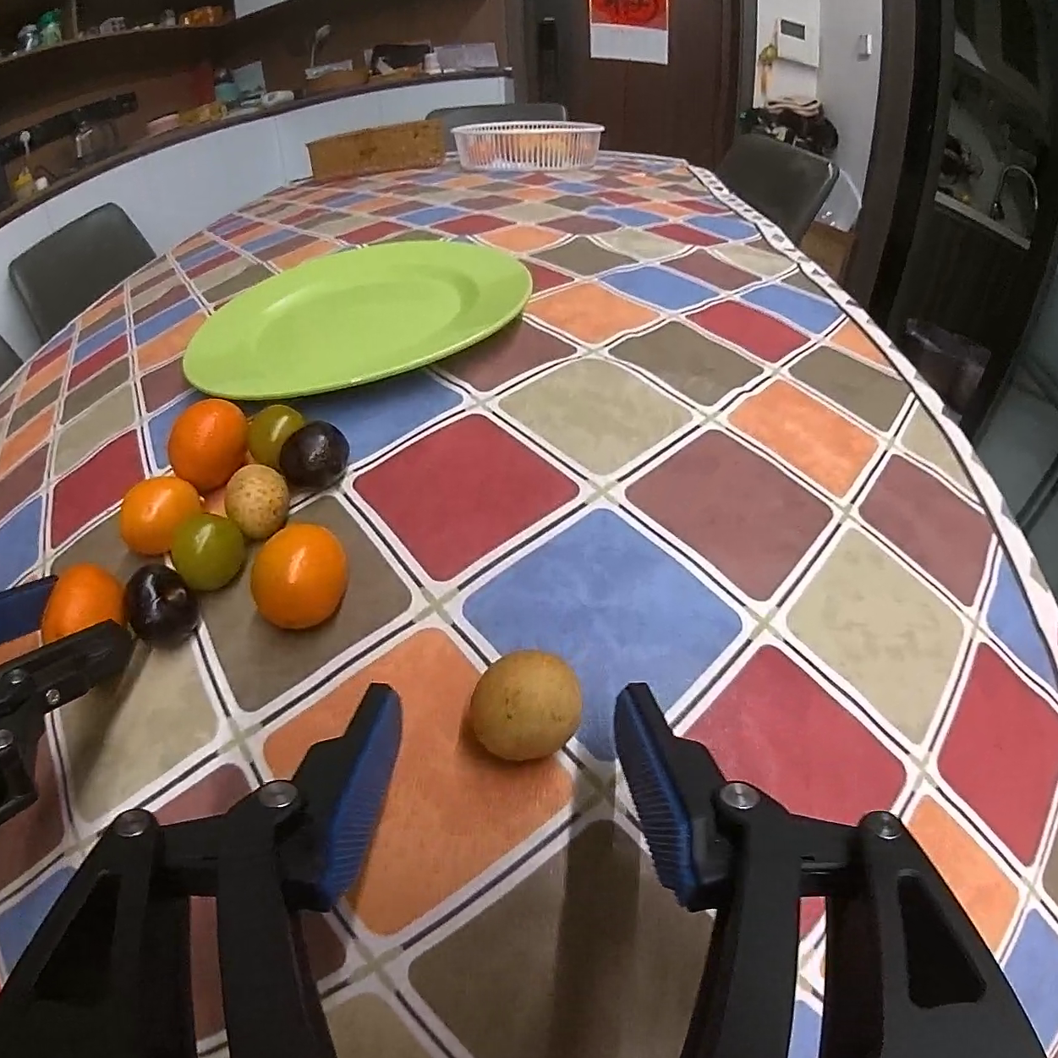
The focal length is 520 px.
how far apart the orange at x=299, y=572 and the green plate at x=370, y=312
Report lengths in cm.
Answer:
22.0 centimeters
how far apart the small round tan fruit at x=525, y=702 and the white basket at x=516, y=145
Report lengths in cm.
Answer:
85.7 centimeters
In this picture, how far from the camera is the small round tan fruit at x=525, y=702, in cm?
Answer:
11.7 centimeters
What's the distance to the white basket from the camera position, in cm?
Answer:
63.8 centimeters
